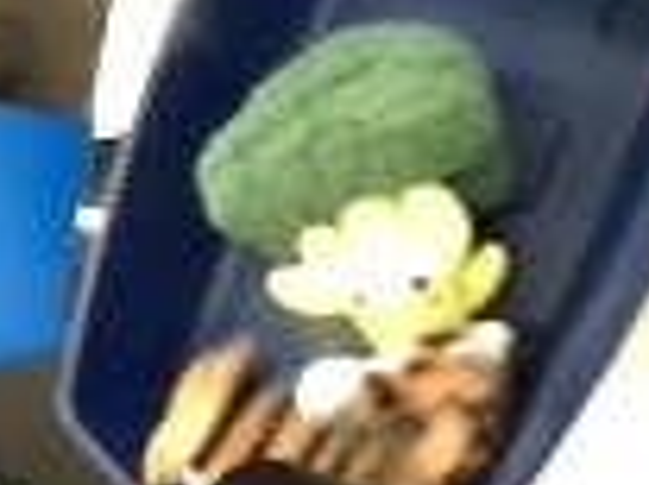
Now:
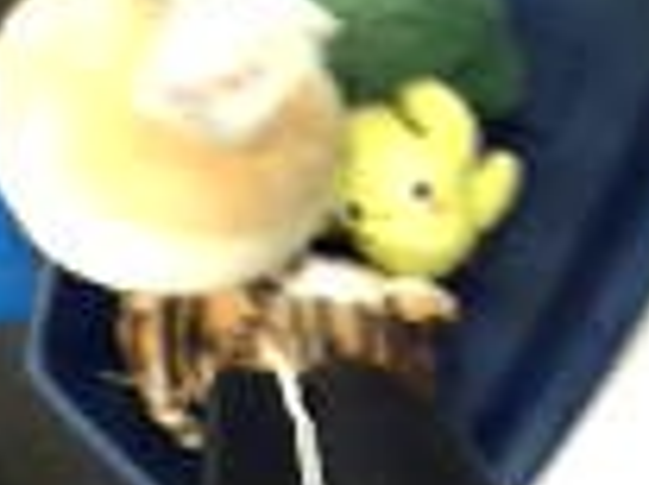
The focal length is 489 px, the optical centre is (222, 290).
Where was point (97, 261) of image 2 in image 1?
moved
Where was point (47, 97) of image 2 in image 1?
moved
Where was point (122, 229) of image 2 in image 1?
moved
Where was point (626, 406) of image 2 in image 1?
[606, 456]
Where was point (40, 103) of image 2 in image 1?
moved
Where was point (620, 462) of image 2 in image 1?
out of view
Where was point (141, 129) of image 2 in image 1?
moved
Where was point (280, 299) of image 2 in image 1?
moved
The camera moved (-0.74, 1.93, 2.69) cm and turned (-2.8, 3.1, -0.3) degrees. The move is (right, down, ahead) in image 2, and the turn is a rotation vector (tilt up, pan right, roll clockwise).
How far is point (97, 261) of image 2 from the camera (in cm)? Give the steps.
Same point in image 1: it moved, so can't triangulate
Estimated depth ≈ 15.3 cm
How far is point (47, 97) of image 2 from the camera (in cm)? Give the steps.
Same point in image 1: it moved, so can't triangulate
Estimated depth ≈ 13.5 cm
